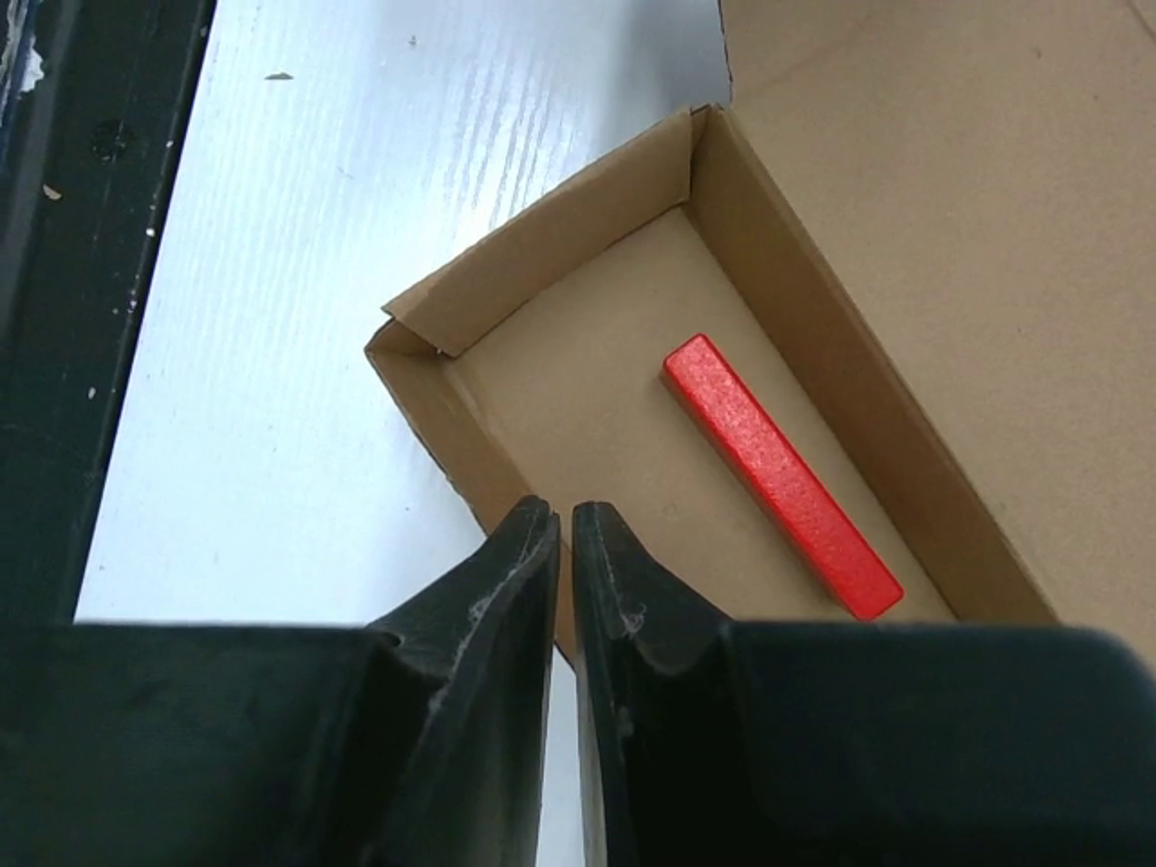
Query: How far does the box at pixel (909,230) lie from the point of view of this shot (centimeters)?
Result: 16 cm, roughly.
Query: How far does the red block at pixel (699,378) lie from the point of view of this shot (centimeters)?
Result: 18 cm, roughly.
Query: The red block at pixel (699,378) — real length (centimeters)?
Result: Somewhere around 8 cm.
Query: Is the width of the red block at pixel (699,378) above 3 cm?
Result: no
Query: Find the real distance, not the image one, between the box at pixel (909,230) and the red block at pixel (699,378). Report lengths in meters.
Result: Just about 0.06 m.
